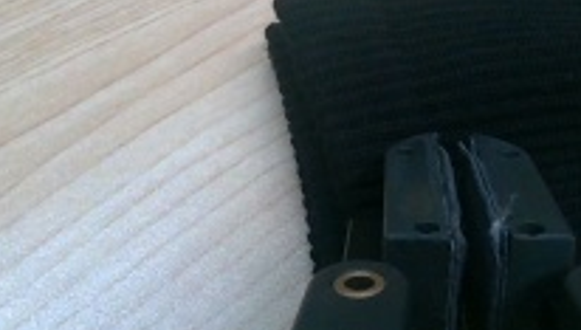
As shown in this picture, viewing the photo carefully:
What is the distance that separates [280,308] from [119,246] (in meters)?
0.033

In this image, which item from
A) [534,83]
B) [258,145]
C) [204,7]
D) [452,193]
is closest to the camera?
[452,193]

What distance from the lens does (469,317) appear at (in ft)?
0.269

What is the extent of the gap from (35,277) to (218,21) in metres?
0.068

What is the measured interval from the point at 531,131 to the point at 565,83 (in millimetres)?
13

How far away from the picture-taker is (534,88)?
0.360 ft

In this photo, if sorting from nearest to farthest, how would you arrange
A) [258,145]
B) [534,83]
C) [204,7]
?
1. [534,83]
2. [258,145]
3. [204,7]

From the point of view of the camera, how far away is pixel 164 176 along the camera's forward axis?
0.424 feet

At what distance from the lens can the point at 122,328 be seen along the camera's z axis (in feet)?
0.376

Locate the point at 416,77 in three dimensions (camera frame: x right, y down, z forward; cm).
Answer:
(2.3, -1.6, 11.1)

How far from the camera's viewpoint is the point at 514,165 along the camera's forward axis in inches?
3.39

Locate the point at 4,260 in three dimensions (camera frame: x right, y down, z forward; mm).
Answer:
(-52, 18, 123)

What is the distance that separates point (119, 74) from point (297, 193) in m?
0.051

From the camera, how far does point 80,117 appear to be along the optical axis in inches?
5.44

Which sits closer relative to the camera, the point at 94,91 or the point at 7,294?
the point at 7,294

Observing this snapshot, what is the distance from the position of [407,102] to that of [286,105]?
24 millimetres

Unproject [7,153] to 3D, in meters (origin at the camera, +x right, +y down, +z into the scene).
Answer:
(-0.056, -0.002, 0.135)

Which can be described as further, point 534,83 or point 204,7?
point 204,7

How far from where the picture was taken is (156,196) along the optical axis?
0.127 metres

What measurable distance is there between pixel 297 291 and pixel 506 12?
0.236ft

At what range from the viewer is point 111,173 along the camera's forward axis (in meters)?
0.131

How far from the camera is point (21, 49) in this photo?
149 millimetres

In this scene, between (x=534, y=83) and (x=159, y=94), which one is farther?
(x=159, y=94)
